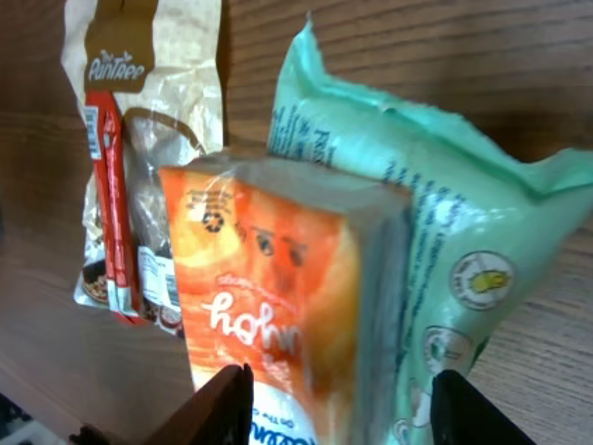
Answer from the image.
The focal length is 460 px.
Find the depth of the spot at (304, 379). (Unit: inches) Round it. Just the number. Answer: 4
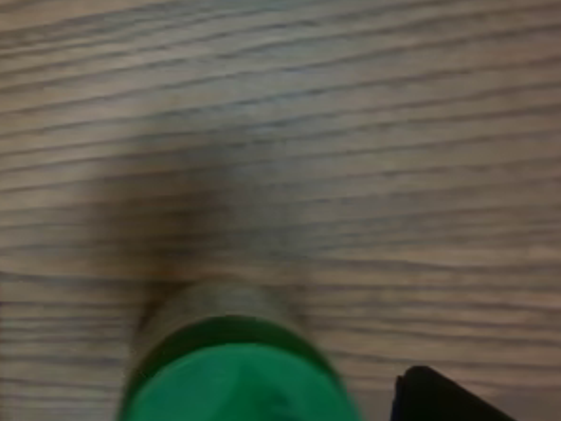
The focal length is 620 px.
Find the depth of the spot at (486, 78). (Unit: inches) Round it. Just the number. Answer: 10
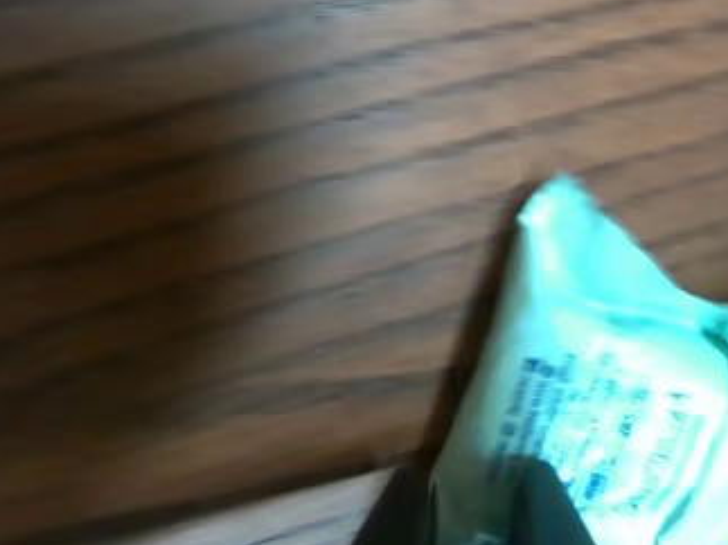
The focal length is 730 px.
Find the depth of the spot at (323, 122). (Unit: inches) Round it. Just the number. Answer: 4
